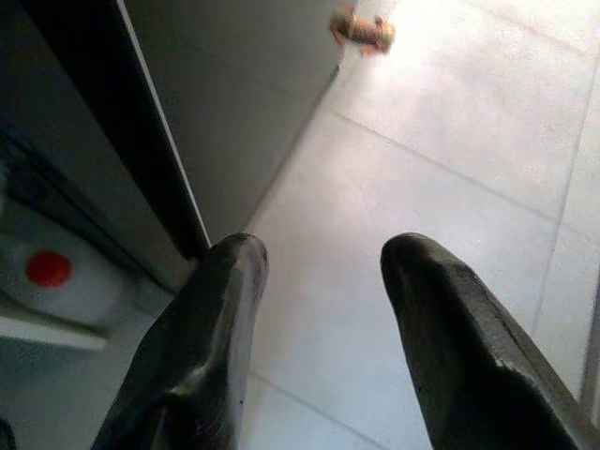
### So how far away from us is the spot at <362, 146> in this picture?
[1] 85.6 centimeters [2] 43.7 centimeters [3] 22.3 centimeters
1

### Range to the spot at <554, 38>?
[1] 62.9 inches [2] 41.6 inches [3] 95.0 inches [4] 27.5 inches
2

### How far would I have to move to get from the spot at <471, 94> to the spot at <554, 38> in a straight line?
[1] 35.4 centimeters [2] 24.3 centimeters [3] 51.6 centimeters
1

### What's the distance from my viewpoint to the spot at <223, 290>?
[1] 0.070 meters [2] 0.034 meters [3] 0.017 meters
1

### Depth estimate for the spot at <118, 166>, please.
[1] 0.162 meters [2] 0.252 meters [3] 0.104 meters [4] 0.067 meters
2

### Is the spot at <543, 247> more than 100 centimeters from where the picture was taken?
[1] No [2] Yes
1

